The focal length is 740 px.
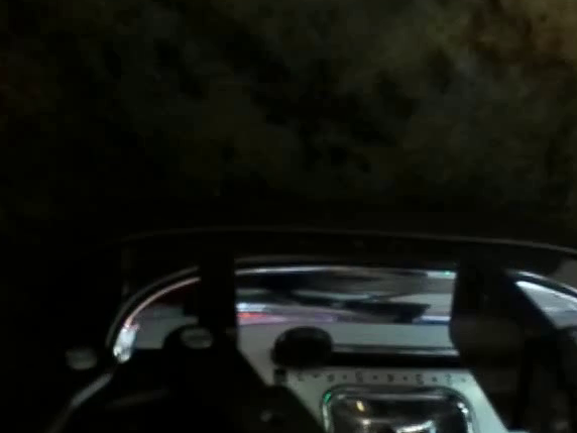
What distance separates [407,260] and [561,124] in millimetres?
57

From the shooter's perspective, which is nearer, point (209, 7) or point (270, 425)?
point (270, 425)

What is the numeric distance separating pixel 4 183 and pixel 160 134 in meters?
0.047

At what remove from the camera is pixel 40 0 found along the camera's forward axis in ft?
0.531

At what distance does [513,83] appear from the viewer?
0.195 meters

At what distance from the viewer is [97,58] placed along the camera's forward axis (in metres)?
0.174

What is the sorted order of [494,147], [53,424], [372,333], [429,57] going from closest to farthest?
[53,424] → [372,333] → [429,57] → [494,147]

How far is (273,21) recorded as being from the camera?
17.3 centimetres

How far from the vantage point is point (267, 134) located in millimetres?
198

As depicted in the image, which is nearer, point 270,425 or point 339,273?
point 270,425

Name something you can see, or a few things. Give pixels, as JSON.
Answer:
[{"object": "round black knob", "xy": [303, 347]}]

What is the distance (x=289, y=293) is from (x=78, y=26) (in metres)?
0.081

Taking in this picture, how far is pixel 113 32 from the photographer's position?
0.170 m

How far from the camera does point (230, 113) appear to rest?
191 millimetres

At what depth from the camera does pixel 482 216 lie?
225 mm

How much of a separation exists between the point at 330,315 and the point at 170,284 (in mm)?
53

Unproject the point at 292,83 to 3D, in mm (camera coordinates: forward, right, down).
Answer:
(186, 0, -33)

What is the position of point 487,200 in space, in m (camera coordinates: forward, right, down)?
(0.225, 0.058, -0.005)
